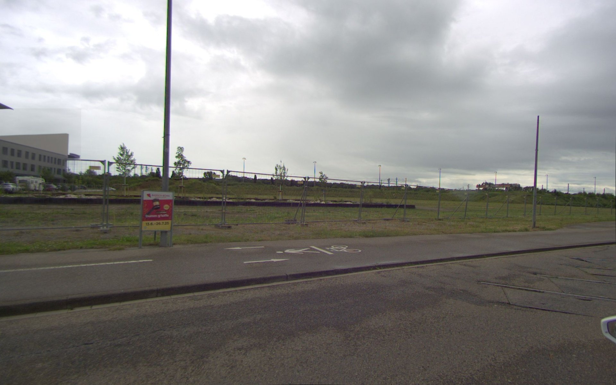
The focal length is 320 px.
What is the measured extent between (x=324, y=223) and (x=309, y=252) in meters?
5.49

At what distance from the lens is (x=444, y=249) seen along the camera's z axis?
27.5ft

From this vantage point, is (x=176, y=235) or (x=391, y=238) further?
(x=391, y=238)

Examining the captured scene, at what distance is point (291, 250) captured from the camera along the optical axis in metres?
7.51

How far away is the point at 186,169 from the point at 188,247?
376 cm

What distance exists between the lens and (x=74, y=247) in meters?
6.76

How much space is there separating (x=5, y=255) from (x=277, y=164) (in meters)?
38.5

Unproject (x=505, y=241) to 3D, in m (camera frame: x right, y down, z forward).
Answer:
(6.32, 1.46, 10.24)

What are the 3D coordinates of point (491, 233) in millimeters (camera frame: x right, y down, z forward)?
(7050, 1453, 12298)

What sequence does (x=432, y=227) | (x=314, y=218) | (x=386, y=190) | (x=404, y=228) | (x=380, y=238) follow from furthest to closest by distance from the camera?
(x=386, y=190) > (x=314, y=218) > (x=432, y=227) > (x=404, y=228) > (x=380, y=238)

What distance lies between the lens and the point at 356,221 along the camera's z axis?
49.1 feet

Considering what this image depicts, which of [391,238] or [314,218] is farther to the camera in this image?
[314,218]

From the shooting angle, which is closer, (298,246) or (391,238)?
(298,246)

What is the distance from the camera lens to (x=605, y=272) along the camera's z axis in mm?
6706

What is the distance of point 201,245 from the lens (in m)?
7.61

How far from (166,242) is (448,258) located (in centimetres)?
680

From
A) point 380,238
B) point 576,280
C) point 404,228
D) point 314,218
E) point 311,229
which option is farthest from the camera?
point 314,218

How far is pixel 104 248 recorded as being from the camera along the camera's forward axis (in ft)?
22.8

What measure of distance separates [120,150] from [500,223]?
38.6 m

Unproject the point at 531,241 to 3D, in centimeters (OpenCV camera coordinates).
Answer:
(729, 148, 1044)

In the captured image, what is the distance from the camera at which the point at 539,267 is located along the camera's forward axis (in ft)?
22.9

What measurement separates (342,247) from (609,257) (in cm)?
737

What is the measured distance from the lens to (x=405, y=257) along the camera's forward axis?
728 centimetres
